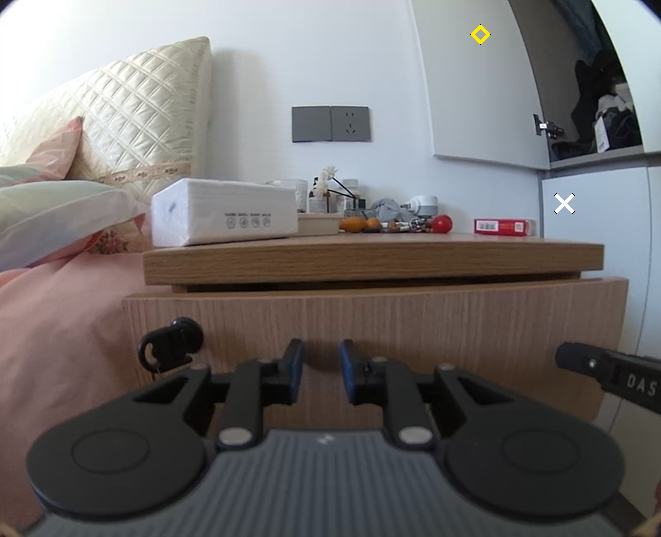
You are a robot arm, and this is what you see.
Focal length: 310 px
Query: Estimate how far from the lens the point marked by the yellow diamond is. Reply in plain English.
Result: The z-distance from the camera to the point marked by the yellow diamond is 563 millimetres.
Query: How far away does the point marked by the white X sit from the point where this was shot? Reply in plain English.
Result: Relative to the camera, the point marked by the white X sits at a depth of 573 millimetres.
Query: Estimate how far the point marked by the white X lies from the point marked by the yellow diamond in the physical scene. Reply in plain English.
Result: Going straight from the point marked by the yellow diamond to the point marked by the white X covers 514 millimetres.
